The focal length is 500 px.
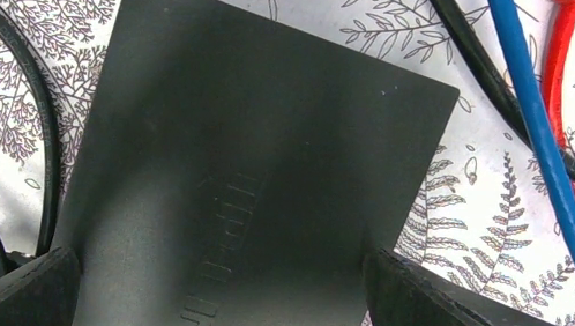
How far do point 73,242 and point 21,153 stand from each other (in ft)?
0.14

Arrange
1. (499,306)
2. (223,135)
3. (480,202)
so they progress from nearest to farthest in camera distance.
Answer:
(499,306) → (223,135) → (480,202)

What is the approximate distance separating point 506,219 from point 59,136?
0.16 metres

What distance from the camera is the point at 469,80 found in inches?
7.04

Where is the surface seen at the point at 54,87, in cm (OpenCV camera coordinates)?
(-7.7, -2.5, 16.0)

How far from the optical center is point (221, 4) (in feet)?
0.45

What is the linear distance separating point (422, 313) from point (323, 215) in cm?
4.8

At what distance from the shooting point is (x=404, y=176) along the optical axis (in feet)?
0.50

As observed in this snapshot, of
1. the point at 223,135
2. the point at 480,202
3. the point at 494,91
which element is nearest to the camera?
the point at 223,135

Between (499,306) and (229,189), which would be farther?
(229,189)

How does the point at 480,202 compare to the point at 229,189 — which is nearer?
the point at 229,189

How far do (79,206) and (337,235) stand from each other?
77 mm

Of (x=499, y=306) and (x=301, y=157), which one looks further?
(x=301, y=157)

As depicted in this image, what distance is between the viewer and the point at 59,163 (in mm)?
161

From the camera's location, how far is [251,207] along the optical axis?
0.15 meters

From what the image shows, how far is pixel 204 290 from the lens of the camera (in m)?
0.15

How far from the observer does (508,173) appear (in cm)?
18.6

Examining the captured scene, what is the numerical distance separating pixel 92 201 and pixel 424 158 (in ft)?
0.32

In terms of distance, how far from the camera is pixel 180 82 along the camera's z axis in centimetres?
13.9

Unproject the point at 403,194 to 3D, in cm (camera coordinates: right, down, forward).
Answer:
(3.4, 1.0, 15.3)

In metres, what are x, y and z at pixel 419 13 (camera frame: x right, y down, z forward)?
(0.042, -0.049, 0.173)

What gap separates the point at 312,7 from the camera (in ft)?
0.55

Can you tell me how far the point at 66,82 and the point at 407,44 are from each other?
11.4cm
